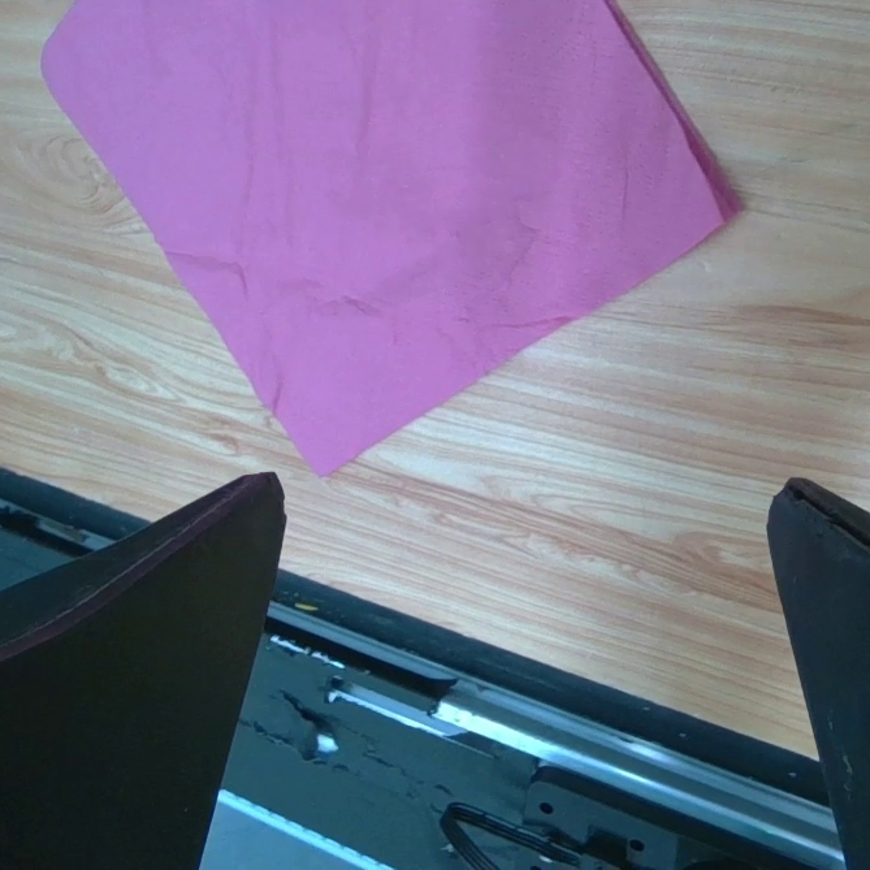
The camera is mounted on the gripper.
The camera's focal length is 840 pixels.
**What's the spacing between the jaw tips and the napkin located at (377, 189)? Report lengths in centimeters.**
about 17.6 centimetres

